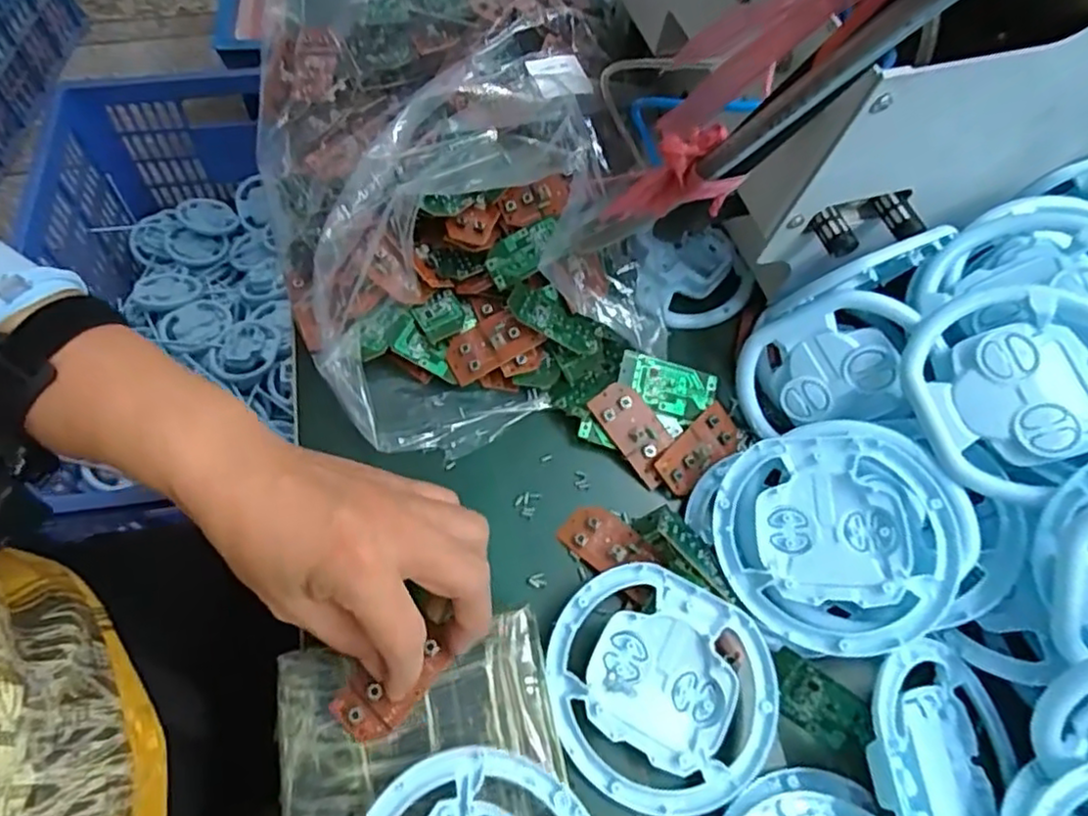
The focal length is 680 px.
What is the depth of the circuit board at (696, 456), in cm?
39.4
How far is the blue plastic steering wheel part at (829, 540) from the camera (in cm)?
33.8
